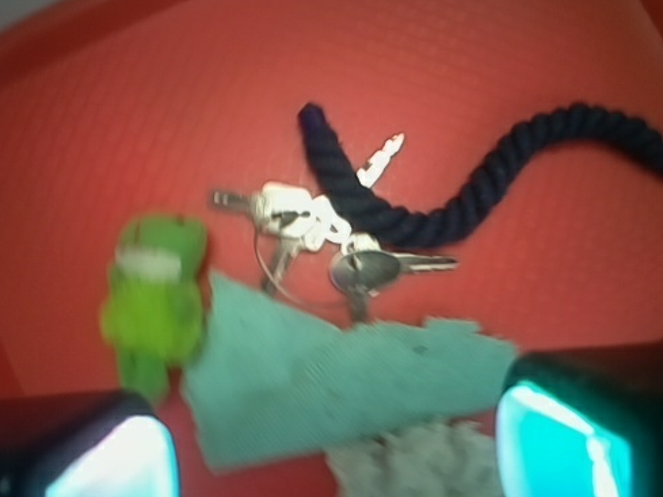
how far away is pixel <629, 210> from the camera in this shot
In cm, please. 22 cm
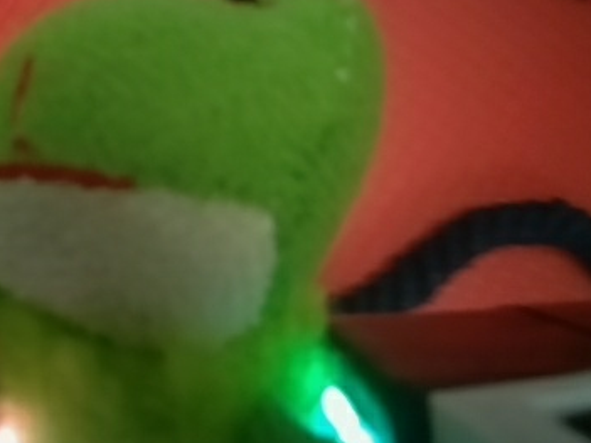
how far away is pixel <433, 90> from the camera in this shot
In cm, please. 22 cm
